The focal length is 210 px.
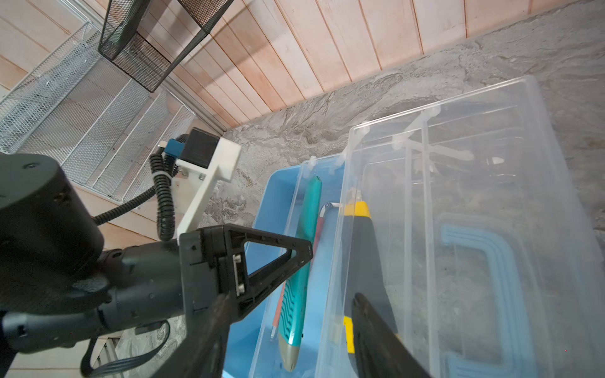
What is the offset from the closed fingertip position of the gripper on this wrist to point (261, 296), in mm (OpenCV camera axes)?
(-19, 29, 67)

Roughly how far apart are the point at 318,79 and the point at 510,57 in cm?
35.2

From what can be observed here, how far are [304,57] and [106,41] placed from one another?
46.1 cm

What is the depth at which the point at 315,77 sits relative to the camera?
53.7 centimetres

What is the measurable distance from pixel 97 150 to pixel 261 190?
47.7cm

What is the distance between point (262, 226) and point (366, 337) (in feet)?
0.902

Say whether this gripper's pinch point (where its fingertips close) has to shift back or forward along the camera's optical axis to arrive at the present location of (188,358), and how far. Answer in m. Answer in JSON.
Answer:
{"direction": "back", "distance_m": 0.033}

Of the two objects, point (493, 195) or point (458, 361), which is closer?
point (458, 361)

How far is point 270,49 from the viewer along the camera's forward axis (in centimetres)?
51.9

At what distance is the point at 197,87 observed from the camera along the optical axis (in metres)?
0.725

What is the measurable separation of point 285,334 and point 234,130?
0.698m

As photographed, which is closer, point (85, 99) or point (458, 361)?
point (458, 361)

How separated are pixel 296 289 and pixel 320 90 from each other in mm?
503

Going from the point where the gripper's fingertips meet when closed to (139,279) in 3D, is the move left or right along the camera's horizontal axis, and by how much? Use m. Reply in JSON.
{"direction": "left", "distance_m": 0.102}

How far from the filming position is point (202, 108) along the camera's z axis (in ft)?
2.610

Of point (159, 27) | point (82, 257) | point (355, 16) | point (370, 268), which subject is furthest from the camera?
point (159, 27)

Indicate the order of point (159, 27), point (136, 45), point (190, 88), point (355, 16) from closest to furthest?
point (355, 16), point (159, 27), point (136, 45), point (190, 88)

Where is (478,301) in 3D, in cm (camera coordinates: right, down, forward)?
(17.6, 10.0, 19.4)

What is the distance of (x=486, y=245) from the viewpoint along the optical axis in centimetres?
20.9

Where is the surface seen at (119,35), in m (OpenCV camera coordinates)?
(-0.365, -0.306, 0.459)

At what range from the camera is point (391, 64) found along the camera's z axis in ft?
1.459

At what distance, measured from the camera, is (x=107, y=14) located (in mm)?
409

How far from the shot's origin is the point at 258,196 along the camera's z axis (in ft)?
1.611

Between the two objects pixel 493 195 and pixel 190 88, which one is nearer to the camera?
pixel 493 195

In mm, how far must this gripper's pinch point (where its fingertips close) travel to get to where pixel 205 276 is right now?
69

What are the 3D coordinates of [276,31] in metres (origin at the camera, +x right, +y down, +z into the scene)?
(-0.025, -0.327, 0.478)

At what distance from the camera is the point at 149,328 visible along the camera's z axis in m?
0.160
